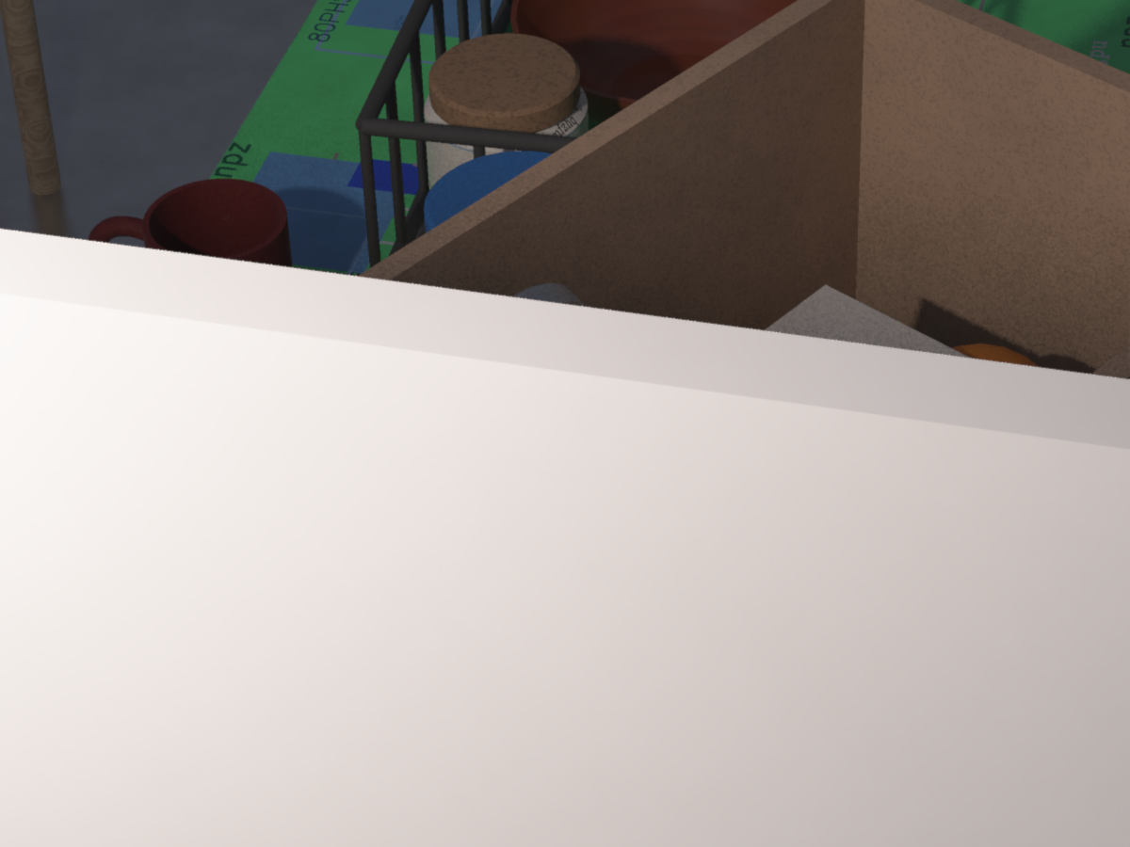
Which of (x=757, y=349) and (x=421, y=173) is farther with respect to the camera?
(x=421, y=173)

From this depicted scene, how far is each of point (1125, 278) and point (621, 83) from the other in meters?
0.433

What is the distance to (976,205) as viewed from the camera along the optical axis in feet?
4.717

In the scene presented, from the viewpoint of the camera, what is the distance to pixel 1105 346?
142.5 cm

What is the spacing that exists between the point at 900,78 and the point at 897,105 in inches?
0.58

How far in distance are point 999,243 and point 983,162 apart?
4.0cm

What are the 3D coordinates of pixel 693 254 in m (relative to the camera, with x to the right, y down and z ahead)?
(0.055, -0.073, 1.407)

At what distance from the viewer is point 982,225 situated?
144.1 cm

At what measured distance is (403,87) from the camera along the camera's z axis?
176.5 cm

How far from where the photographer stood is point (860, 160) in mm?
1477

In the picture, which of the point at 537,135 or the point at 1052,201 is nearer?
the point at 1052,201

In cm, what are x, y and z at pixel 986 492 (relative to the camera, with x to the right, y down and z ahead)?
(7.6, 1.3, 59.3)

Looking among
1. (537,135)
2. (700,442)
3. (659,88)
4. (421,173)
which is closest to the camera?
(700,442)

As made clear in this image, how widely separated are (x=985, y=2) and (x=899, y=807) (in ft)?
3.993

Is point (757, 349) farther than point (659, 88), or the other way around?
point (659, 88)

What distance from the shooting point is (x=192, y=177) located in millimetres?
2839

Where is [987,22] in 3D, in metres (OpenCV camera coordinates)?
(0.179, -0.170, 1.387)

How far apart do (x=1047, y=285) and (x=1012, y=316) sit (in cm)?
3.1

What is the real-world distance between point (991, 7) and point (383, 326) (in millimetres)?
1244

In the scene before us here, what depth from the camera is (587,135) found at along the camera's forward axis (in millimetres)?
1329

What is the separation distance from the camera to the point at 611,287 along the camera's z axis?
137.1cm

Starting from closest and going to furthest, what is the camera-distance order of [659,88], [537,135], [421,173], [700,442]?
[700,442] < [659,88] < [537,135] < [421,173]

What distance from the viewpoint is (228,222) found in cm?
157.7
